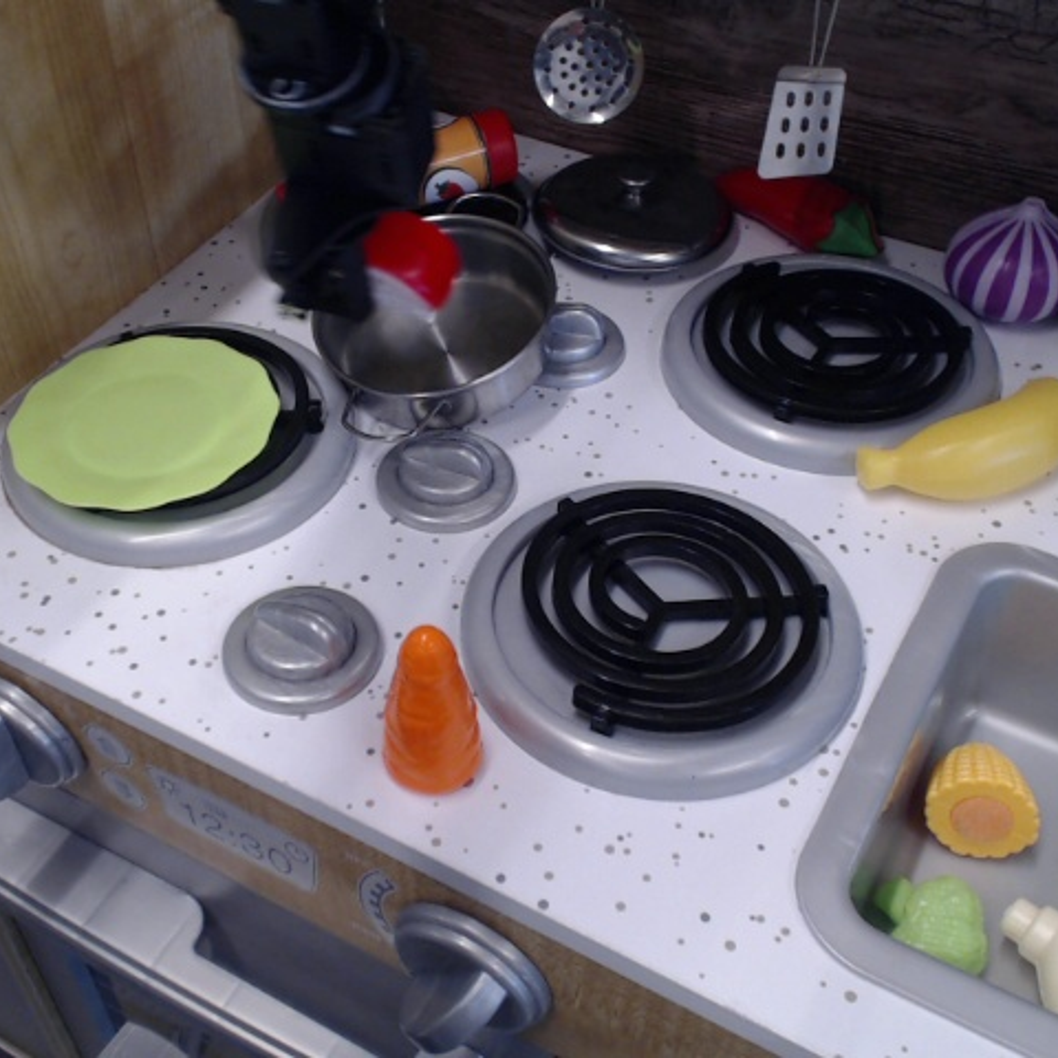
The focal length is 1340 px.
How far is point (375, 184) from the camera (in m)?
0.442
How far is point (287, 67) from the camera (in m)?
0.407
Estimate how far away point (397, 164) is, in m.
0.429
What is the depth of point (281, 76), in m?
0.411
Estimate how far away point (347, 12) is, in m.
0.387
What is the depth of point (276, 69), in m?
0.409
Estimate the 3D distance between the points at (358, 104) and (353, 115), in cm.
0.4
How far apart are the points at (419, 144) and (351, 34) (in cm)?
4.4
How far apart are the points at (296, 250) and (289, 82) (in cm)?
5.4
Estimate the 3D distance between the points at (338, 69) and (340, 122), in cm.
1.6
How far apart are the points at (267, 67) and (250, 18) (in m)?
0.019
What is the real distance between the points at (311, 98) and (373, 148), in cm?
2.5
